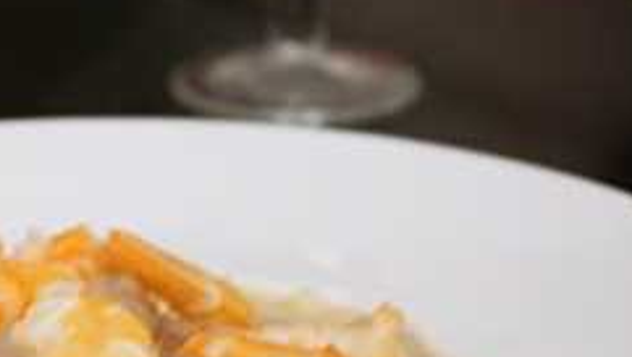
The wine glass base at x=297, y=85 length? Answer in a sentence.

It comes to about 7.1 centimetres.

